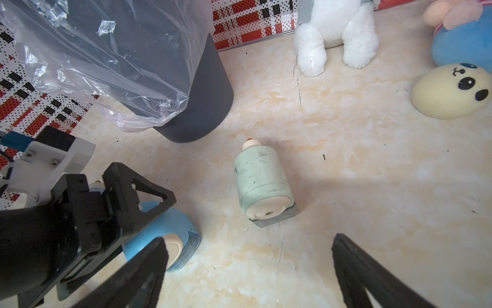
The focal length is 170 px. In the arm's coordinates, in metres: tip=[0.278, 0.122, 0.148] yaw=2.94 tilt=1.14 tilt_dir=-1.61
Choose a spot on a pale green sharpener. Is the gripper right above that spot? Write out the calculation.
Pale green sharpener: at (267, 203)
Where the gripper would land: (287, 272)
Error right in the image ≈ 0.000 m
Error up in the image ≈ 0.046 m
Image right, in the arm's axes = (cos(yaw), sin(yaw)) = (cos(2.94), sin(2.94)) = (-0.980, 0.200)
Image up, in the arm's axes = (-sin(yaw), cos(yaw)) = (-0.200, -0.980)
Move = error right × image right + error up × image up = 0.000 × (-0.980, 0.200) + 0.046 × (-0.200, -0.980) = (-0.009, -0.045) m
New position = tip + move = (0.278, 0.122) + (-0.009, -0.045) = (0.269, 0.077) m
Length of the move = √((-0.009)² + (-0.045)²) = 0.046 m
Lined up (within 0.02 m)? 0.046 ≥ 0.02, so no
